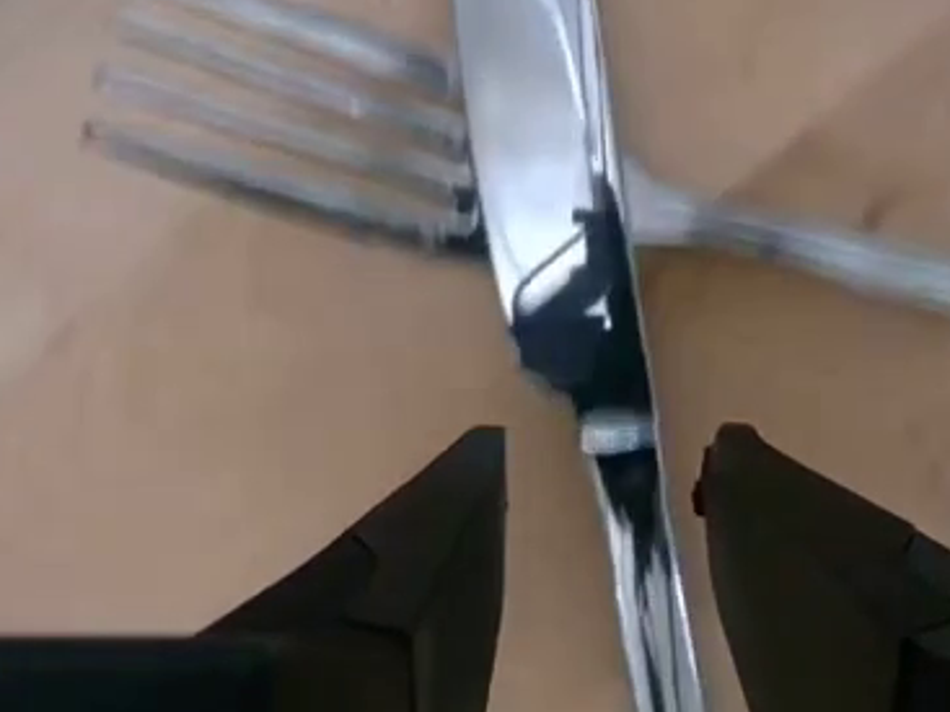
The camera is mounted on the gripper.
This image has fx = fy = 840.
> Which edge should a side-to-side scan start from, left or right, if the table knife at x=570, y=239 is meant to come ahead of the fork at x=286, y=122?
Right
> If a scanner swept across the photo starting from its left edge, which would it reach first, the fork at x=286, y=122 or the table knife at x=570, y=239?
The fork
